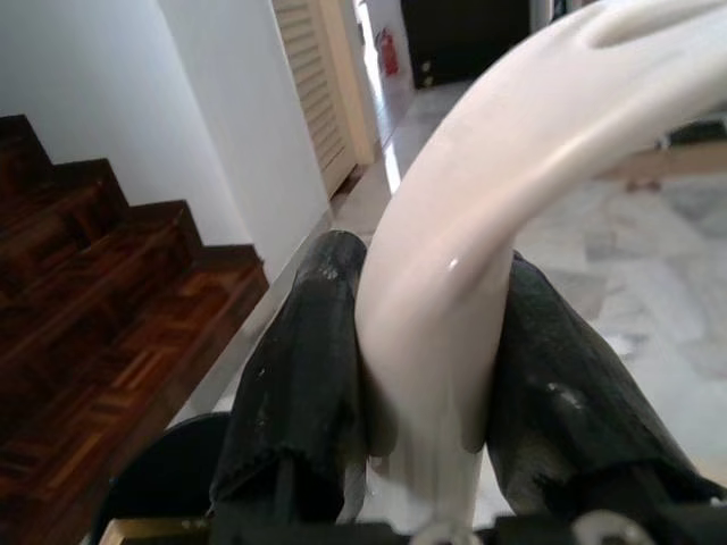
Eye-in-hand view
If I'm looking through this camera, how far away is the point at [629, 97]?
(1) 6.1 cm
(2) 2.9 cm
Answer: 1
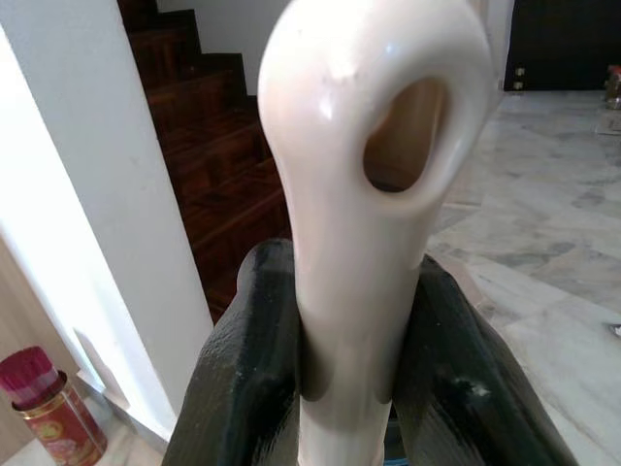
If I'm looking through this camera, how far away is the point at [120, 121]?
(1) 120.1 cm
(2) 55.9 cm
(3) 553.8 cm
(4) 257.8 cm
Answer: 2
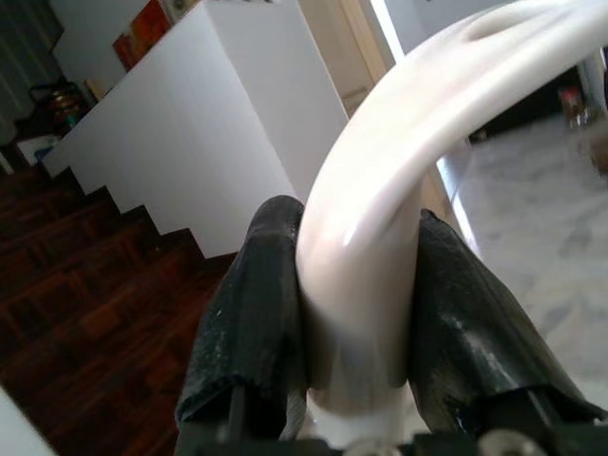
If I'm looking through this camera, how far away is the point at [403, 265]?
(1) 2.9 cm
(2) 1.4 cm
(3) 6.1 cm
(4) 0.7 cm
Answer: 3
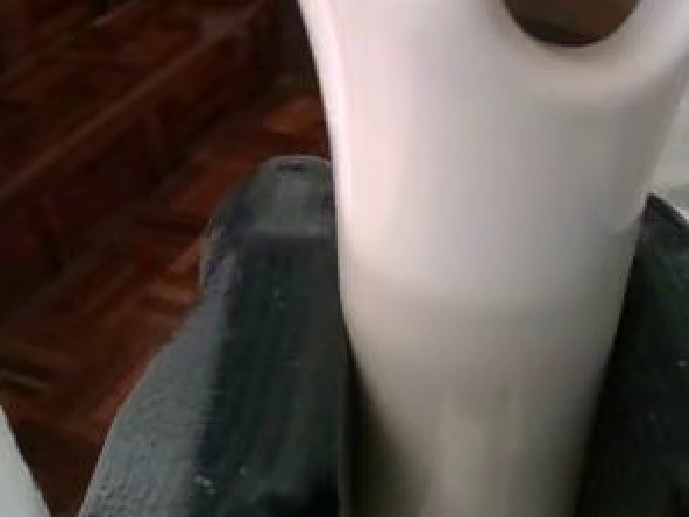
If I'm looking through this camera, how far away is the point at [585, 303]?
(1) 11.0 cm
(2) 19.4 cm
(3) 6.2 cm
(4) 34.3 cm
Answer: 3
